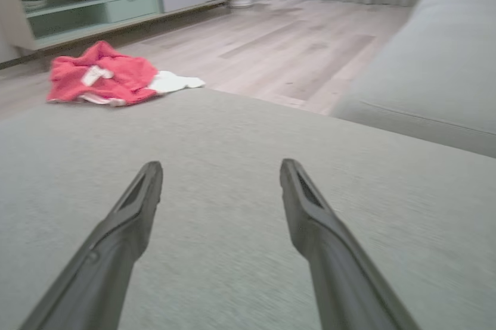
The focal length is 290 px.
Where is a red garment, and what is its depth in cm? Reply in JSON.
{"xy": [124, 87], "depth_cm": 49.9}
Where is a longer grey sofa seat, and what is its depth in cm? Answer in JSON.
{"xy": [477, 84], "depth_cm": 49.1}
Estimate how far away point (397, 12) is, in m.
2.651
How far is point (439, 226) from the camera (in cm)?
22.5
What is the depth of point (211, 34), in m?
2.320
